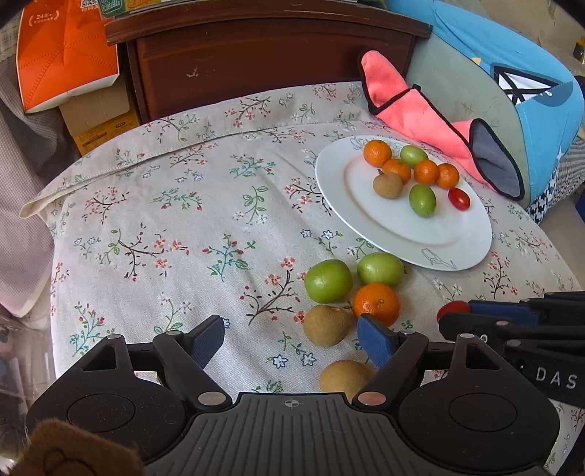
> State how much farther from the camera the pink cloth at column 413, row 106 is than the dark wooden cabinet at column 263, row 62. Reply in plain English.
Depth-wise, the pink cloth at column 413, row 106 exceeds the dark wooden cabinet at column 263, row 62 by 63 mm.
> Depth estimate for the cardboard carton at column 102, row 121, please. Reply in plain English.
The distance from the camera to the cardboard carton at column 102, row 121 comes out to 336 mm.
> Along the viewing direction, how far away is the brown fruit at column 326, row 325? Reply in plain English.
The photo places the brown fruit at column 326, row 325 at a depth of 158 mm.
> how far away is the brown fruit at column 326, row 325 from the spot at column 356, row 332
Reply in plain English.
The brown fruit at column 326, row 325 lies at a distance from the spot at column 356, row 332 of about 36 mm.
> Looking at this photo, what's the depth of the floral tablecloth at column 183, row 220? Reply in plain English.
The floral tablecloth at column 183, row 220 sits 229 mm from the camera.
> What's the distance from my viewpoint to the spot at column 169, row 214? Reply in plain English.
The spot at column 169, row 214 is at a depth of 231 mm.
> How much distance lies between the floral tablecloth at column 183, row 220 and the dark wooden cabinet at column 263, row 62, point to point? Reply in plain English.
The floral tablecloth at column 183, row 220 and the dark wooden cabinet at column 263, row 62 are 237 mm apart.
